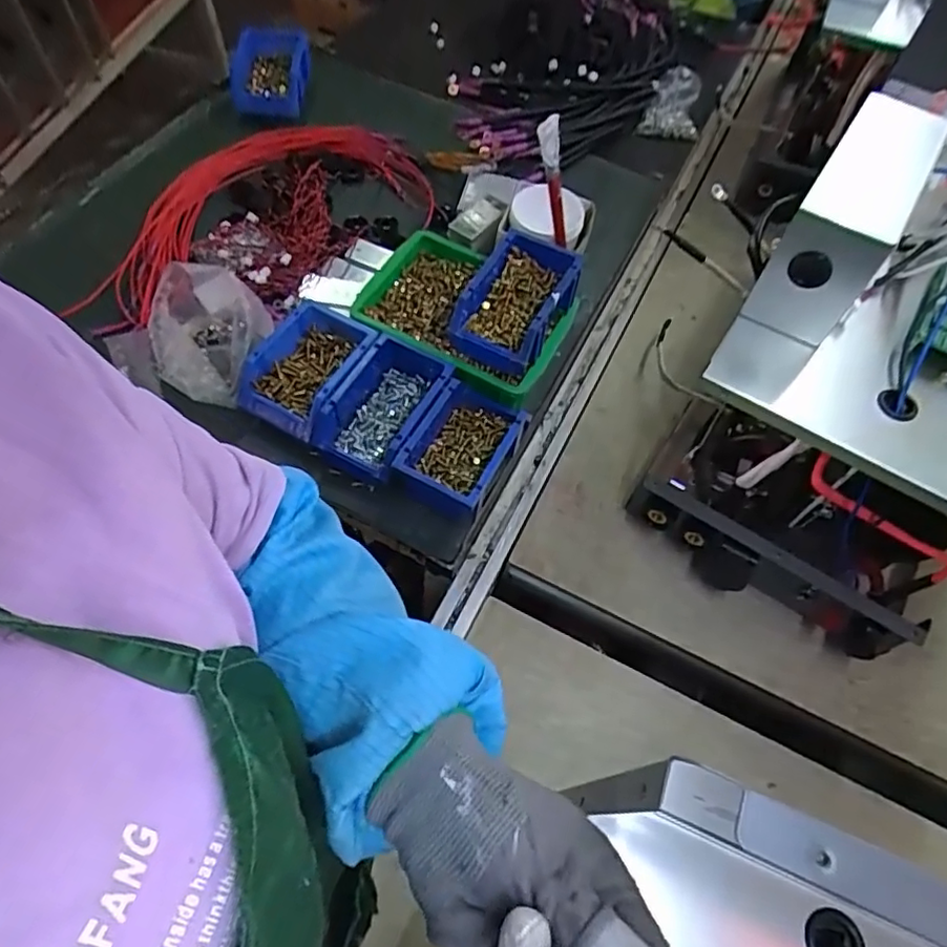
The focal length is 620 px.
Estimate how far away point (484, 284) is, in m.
0.73
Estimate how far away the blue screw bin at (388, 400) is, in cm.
74.5
